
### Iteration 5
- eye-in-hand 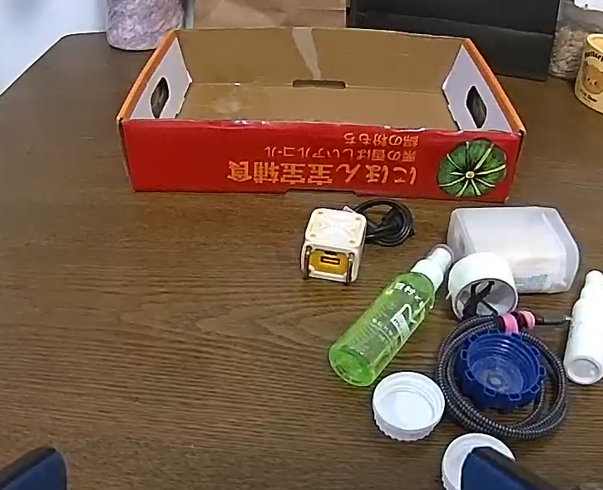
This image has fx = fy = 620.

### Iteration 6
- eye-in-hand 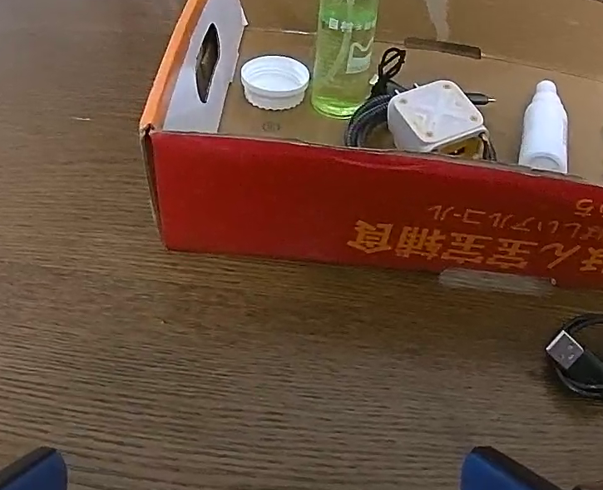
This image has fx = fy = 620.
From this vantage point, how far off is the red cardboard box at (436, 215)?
25.8 cm
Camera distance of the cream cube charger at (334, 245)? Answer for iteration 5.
42.1 cm
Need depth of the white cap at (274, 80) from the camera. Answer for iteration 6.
36.4 cm
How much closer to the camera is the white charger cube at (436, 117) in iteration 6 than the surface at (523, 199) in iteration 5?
21.7 cm
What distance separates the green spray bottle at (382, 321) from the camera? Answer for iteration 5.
36.8 cm
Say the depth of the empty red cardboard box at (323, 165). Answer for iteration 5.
50.2 cm
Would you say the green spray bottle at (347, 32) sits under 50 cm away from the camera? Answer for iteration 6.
yep
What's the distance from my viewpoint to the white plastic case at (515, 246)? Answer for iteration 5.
41.5 cm
